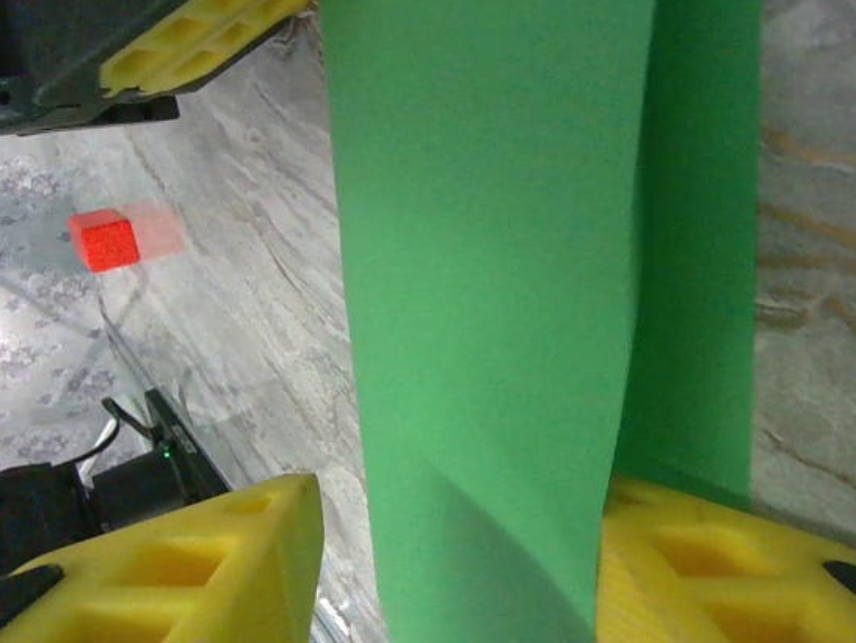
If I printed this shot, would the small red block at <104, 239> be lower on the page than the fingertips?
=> No.
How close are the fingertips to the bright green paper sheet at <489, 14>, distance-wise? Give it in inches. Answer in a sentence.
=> The straight-line distance between the gripper tips and the bright green paper sheet at <489, 14> is 3.0in.
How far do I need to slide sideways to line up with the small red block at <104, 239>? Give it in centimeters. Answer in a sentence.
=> Laterally, the small red block at <104, 239> lies away from the gripper tips by 21.4cm left.
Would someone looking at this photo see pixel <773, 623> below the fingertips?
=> Yes.
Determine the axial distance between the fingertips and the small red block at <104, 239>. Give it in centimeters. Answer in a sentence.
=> The forward offset of the small red block at <104, 239> from the gripper's fingertips along the gripper's axis is 29.6cm.
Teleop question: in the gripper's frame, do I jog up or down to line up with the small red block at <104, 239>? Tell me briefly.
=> The gripper should go down.
